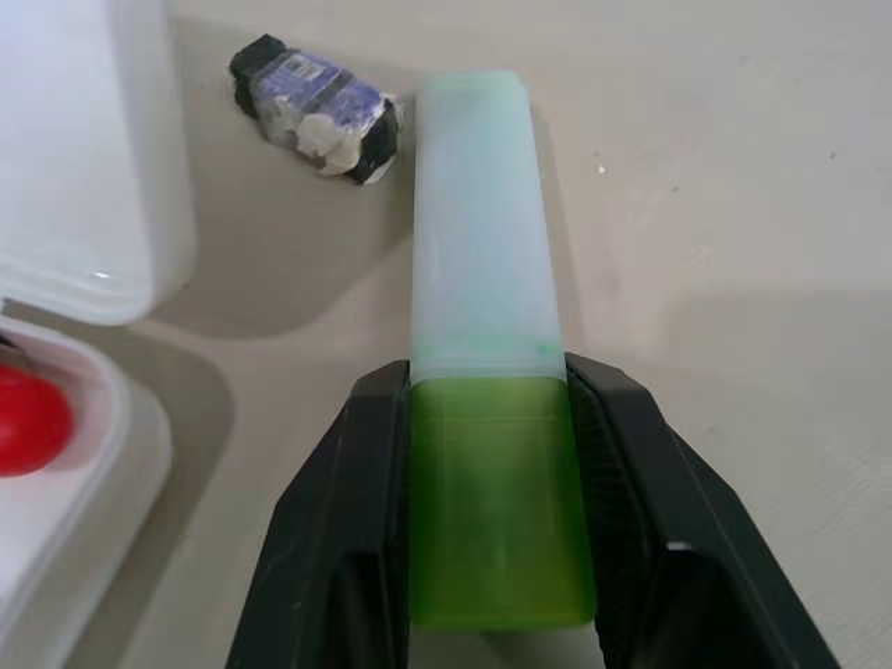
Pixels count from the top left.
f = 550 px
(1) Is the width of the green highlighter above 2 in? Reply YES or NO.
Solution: NO.
